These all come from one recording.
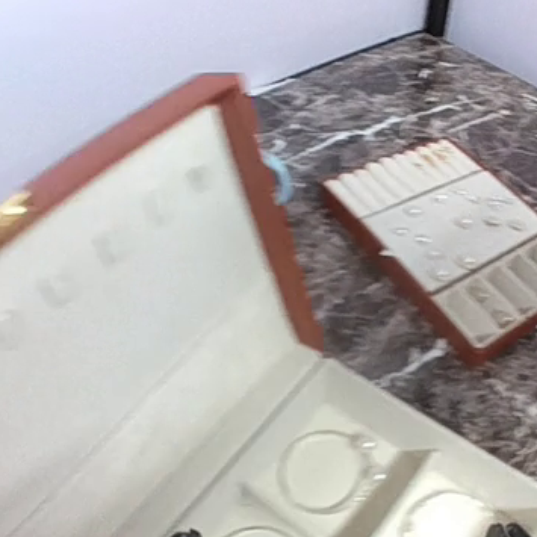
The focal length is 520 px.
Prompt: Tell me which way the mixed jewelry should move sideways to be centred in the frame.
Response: left

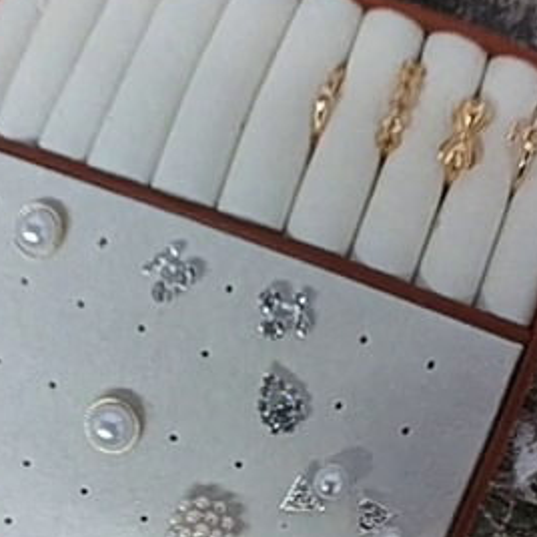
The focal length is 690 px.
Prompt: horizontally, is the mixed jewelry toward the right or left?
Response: left

